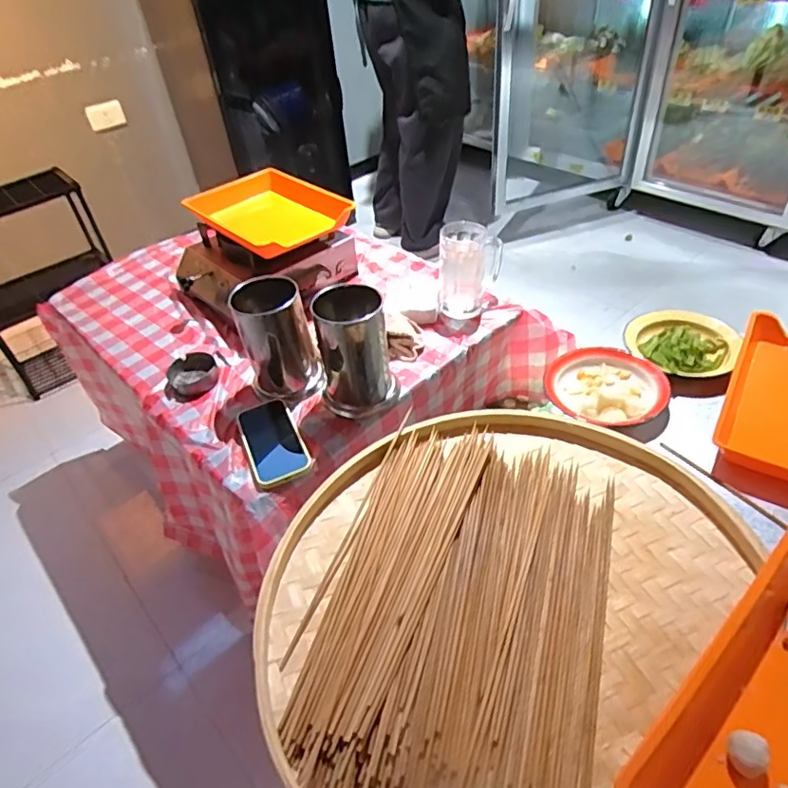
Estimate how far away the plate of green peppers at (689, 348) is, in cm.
80.3
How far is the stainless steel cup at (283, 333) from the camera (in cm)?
84.3
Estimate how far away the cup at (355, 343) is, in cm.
82.0
